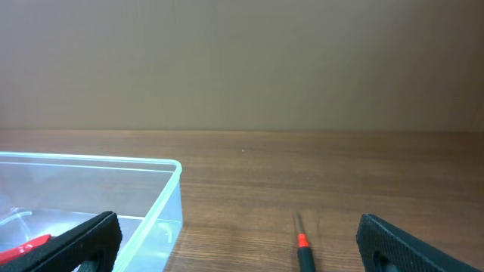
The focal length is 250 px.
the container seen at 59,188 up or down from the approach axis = down
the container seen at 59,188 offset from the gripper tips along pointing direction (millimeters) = 221
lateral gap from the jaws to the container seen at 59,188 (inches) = left by 11
